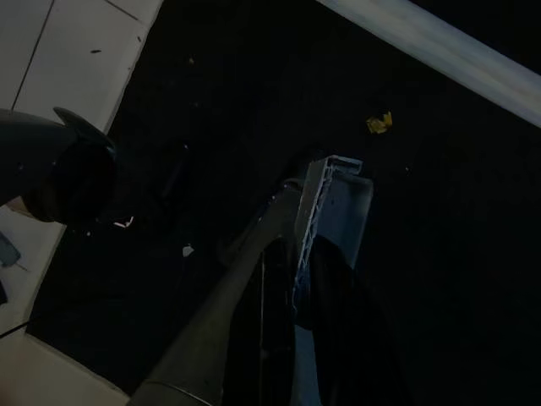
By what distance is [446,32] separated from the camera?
563 millimetres

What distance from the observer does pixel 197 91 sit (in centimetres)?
62.1

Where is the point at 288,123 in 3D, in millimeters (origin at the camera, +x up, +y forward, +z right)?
(130, 628, 29)

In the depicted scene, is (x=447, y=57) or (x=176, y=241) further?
(x=176, y=241)

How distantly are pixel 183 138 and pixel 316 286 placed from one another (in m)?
0.590

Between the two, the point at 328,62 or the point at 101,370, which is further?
the point at 101,370

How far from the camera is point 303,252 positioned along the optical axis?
9.5cm

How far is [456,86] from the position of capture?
0.580 m

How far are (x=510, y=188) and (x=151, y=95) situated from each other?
666mm

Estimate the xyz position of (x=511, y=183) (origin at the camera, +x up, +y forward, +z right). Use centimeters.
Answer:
(2.0, 59.8, 41.8)

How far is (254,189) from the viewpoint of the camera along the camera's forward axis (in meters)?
0.637

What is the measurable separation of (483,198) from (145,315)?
692 millimetres

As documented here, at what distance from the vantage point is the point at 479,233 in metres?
0.609

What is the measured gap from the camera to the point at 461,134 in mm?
590

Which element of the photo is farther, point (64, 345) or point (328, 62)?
point (64, 345)

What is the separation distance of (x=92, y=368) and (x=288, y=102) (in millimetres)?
719

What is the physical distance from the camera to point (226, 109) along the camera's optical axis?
63.1 cm

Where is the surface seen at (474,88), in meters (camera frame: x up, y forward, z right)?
(0.179, 0.578, 0.340)

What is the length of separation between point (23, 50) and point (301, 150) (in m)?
0.565

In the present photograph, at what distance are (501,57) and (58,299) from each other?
970mm

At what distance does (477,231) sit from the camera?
0.609 metres
